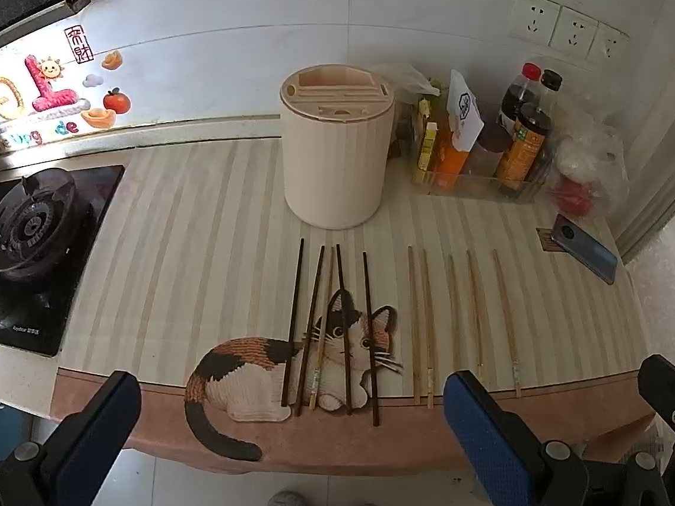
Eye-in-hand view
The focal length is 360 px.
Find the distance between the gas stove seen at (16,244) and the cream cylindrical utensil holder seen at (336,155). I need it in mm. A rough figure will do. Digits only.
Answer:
572
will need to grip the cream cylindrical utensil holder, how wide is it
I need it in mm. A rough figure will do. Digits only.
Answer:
136
